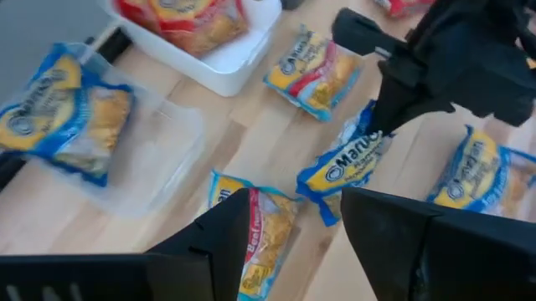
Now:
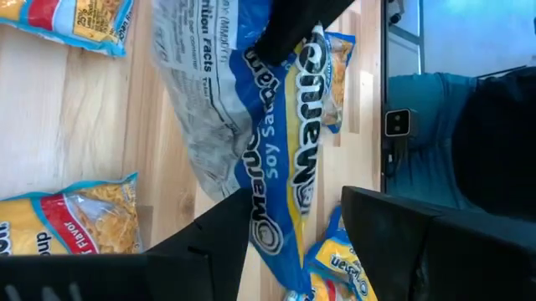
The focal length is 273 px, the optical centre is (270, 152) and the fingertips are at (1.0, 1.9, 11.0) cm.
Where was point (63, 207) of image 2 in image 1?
[256, 197]
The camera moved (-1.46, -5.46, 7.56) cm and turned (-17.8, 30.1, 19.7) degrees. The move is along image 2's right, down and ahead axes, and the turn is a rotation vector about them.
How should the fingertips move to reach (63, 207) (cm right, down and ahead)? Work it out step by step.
In image 1: (256, 197)
Lens distortion: small
Corrected for the turn = (256, 197) rotated by (17.8, -30.1, -19.7) degrees = (100, 142)
Disparity in y = 142 - 207 = -65 px
Pixels from centre = 142 - 152 = -10 px
Depth = (focal length * move down - pixels from centre * move ahead) / disparity = (273 * (-5.46) - (-10) * 7.56) / (-65) = (-1490.58 - (-75.6)) / (-65) = -1414.98 / (-65) = 21.8 cm
Right of the camera: about -16.9 cm
Down from the camera: about 4.4 cm
From the fingertips = (right, down, depth) - fingertips = (-16.9, 4.4, 21.8) - (1.0, 1.9, 11.0) = (-17.9, 2.5, 10.8) cm
Between the fingers? no
